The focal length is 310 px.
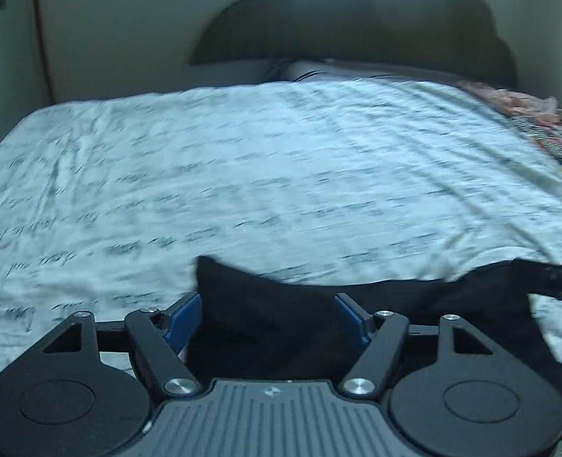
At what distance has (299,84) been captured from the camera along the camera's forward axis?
2.154ft

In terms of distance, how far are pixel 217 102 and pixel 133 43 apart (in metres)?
0.93

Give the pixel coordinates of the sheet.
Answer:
[275,181]

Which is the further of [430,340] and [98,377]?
[430,340]

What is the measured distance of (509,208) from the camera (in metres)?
0.34

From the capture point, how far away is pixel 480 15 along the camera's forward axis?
1192 millimetres

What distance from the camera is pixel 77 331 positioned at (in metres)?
0.08

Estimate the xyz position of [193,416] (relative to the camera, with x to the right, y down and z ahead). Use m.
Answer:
(-0.017, 0.037, 0.050)

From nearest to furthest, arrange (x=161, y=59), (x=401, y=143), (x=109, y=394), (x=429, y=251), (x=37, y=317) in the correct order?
(x=109, y=394)
(x=37, y=317)
(x=429, y=251)
(x=401, y=143)
(x=161, y=59)

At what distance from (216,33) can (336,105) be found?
89.2 centimetres

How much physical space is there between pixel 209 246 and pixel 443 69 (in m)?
1.77

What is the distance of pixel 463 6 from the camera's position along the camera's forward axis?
1.16 metres

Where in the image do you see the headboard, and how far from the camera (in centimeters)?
[356,17], 115.5 centimeters

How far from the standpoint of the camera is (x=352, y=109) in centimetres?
56.3

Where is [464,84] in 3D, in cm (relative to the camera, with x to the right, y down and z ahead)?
(89.6, -69.1, 116.5)

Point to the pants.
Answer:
(275, 320)

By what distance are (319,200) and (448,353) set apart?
27.1 centimetres

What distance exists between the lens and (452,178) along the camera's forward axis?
0.38 metres

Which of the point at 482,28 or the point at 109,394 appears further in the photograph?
the point at 482,28

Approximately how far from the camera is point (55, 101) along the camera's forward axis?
1103 mm
